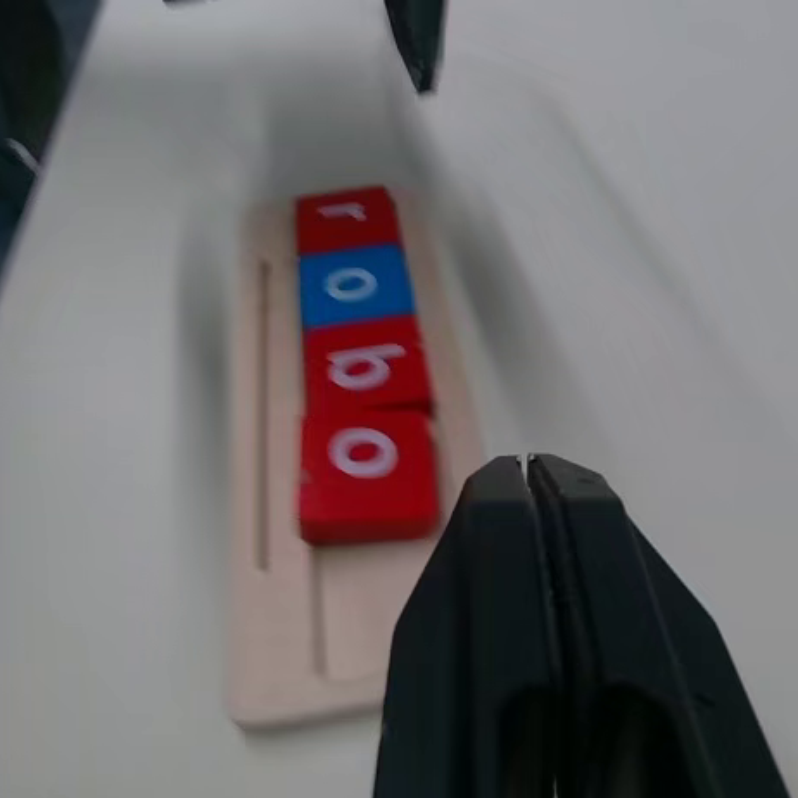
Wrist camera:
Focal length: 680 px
[request] From this photo, how wide is the red tile at pixel (368, 462)?
[reply] 3.1 centimeters wide.
[request] How wide is the blue block where the fingers would close on it?
[reply] Approximately 3.1 centimeters.
[request] Nearer to camera: the blue block, or the long pale wooden tray?
[reply] The closer one is the long pale wooden tray.
[request] Tell me how far into the scene the red tile at pixel (368, 462) sits, measured from the camera.
[reply] I'd say 15.9 centimeters.
